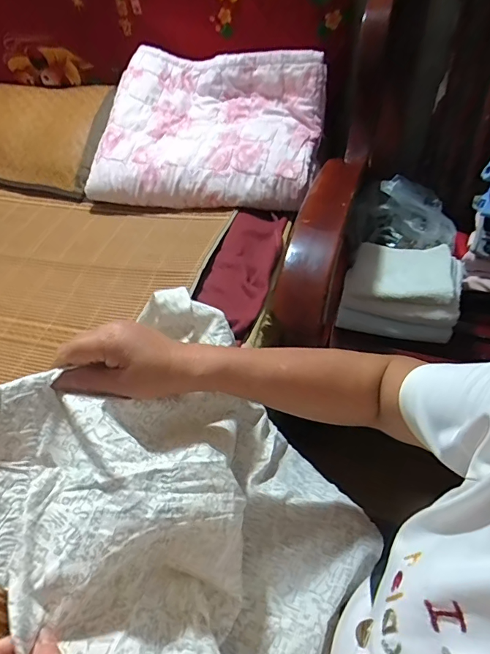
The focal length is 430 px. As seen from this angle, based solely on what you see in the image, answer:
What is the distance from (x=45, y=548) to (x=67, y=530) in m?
0.021

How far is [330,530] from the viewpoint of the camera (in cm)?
49.3

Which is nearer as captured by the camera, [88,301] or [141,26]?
[88,301]

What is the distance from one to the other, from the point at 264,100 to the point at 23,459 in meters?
0.822

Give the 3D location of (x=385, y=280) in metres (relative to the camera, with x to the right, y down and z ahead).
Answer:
(0.241, -0.080, 0.739)

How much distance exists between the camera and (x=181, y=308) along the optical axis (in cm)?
51.5

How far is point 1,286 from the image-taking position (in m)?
0.780

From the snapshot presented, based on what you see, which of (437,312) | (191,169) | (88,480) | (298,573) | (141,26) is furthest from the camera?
(141,26)

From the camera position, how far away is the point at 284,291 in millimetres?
597

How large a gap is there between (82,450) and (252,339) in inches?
12.92

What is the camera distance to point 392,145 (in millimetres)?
1014

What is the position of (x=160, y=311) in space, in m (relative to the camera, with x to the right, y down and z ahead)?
(-0.100, -0.019, 0.509)

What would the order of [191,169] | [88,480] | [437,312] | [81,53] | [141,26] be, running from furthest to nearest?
[81,53]
[141,26]
[191,169]
[437,312]
[88,480]

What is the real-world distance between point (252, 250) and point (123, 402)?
43.0cm

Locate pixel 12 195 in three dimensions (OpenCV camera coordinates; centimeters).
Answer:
(-52.3, -29.5, 96.5)

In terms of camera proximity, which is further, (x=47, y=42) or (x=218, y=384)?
(x=47, y=42)

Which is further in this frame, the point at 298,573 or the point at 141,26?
the point at 141,26

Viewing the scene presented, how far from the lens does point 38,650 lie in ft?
1.018

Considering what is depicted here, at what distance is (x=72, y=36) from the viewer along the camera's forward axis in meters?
1.015

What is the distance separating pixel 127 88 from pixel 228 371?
0.768 m

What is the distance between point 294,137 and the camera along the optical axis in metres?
0.818

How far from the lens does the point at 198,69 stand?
0.927 m

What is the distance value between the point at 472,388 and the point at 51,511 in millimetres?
357
